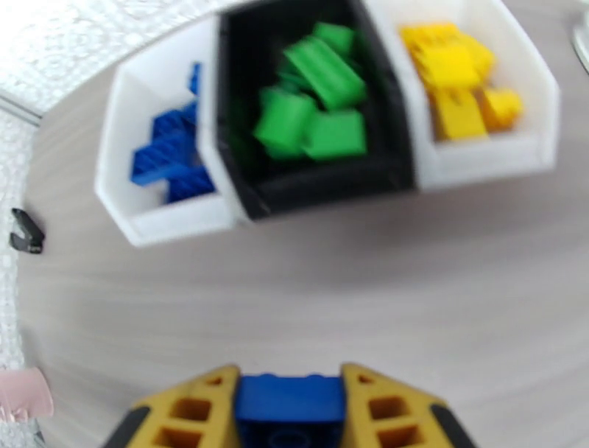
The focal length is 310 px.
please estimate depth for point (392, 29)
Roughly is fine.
about 163 mm
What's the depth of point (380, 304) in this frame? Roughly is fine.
about 211 mm
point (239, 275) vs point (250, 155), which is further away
point (239, 275)
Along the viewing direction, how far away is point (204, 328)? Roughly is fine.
about 250 mm
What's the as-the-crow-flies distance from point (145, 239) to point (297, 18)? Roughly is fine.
about 235 mm
